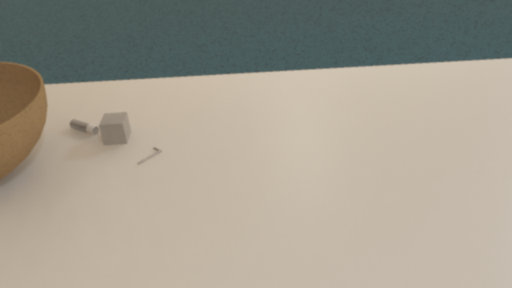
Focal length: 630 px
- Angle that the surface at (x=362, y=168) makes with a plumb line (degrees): 90
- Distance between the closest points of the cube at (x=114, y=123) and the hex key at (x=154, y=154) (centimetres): 4.6
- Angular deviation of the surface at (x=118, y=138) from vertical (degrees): 0
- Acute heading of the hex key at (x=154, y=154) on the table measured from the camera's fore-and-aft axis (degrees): 46
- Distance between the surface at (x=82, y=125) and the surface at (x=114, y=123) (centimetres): 7.8
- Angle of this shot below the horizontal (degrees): 32
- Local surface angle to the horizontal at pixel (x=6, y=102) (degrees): 60
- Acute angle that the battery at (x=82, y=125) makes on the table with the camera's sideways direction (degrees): 33
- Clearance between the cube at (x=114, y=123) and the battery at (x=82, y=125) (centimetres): 1.5
